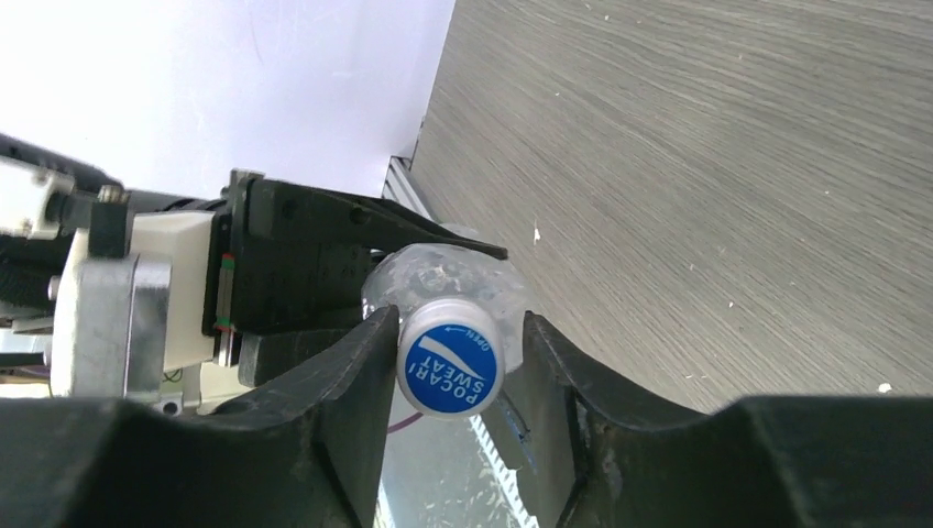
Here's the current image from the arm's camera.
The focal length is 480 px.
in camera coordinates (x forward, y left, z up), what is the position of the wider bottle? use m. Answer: [0.134, 0.000, -0.016]
